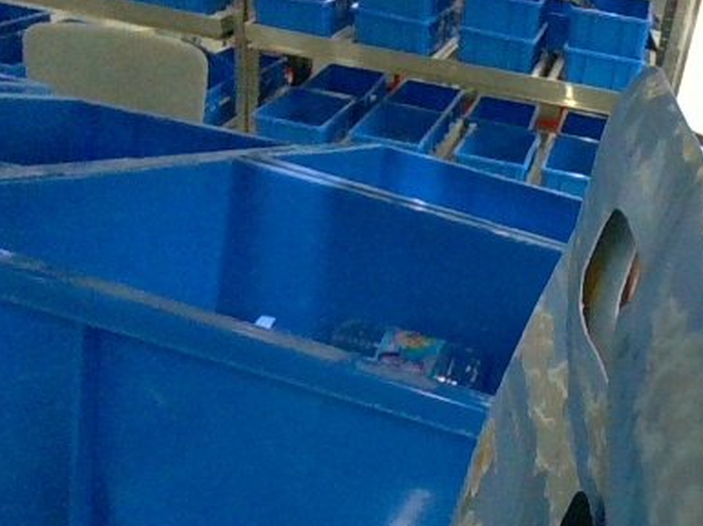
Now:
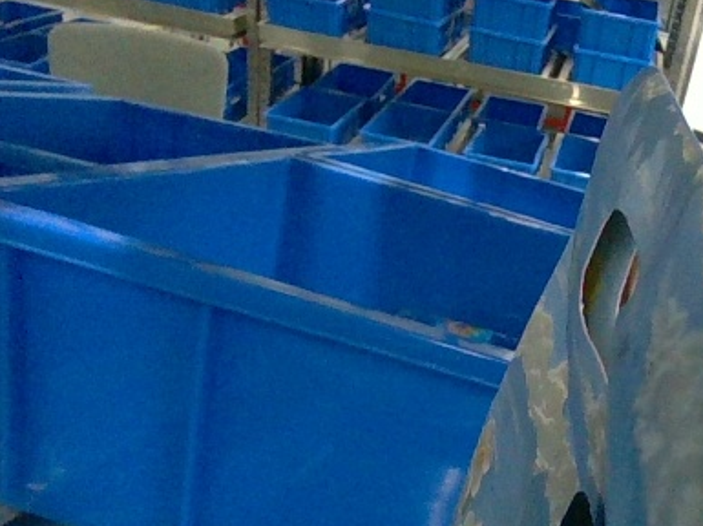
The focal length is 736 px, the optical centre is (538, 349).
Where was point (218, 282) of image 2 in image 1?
[87, 300]
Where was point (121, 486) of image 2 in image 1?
[3, 521]
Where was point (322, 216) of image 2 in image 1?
[271, 221]
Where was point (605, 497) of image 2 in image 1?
on the gripper
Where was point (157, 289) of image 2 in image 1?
[22, 308]
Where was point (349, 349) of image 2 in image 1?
[235, 374]
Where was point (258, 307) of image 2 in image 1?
[131, 328]
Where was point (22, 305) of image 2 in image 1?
out of view
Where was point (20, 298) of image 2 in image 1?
out of view
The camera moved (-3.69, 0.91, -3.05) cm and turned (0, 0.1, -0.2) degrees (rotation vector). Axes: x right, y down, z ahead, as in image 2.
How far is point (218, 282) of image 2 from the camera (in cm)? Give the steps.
In image 1: (87, 300)
Lens distortion: small
With the camera's turn undone = (87, 300) rotated by (0, -0.1, 0.2) degrees = (85, 298)
Shift in x = 85 - 218 = -133 px
Pixels from centre = 85 - 538 = -453 px
Depth = (focal length * move right - pixels from centre * move ahead) / shift = (736 * (-3.69) - (-453) * (-3.05)) / (-133) = (-2715.84 - 1381.65) / (-133) = -4097.49 / (-133) = 30.8 cm
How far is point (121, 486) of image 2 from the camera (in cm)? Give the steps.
In image 1: (3, 521)
Lens distortion: small
With the camera's turn undone = (3, 521) rotated by (0, -0.1, 0.2) degrees = (0, 519)
Shift in x = 0 - 121 = -121 px
Pixels from centre = 0 - 538 = -538 px
Depth = (focal length * move right - pixels from centre * move ahead) / shift = (736 * (-3.69) - (-538) * (-3.05)) / (-121) = (-2715.84 - 1640.9) / (-121) = -4356.74 / (-121) = 36.0 cm
